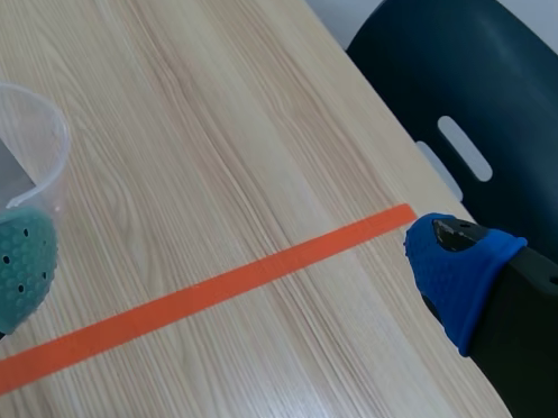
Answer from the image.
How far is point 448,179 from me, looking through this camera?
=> ~62.3 centimeters.
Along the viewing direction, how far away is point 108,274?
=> ~30.8 centimeters.
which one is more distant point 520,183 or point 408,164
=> Point 520,183.
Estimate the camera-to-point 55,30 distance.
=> ~41.3 centimeters.
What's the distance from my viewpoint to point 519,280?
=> ~7.9 centimeters.
